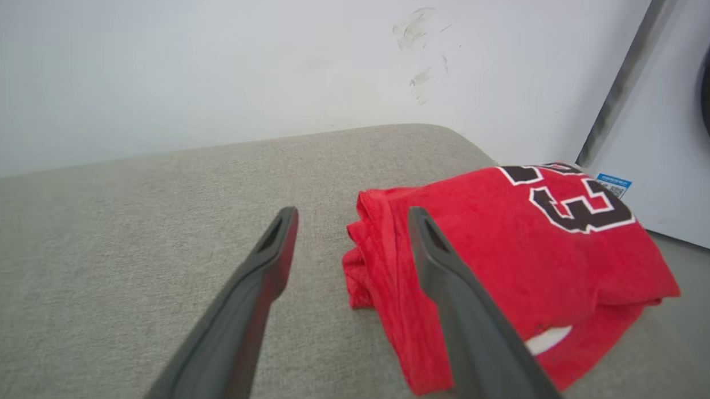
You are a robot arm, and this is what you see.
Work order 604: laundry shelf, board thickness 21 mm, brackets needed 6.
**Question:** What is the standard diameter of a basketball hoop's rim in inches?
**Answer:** A standard basketball rim is 18 inches in diameter.

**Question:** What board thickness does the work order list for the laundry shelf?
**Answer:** The listed board thickness is 21 mm.

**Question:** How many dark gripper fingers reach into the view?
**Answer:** Two gripper fingers.

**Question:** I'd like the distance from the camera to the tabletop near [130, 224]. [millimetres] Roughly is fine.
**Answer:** 252 millimetres

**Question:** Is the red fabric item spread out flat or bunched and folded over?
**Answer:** It is bunched and folded over.

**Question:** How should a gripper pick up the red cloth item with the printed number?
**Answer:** Pinch a raised fold of the fabric gently and lift slowly so it doesn't slip or snag.

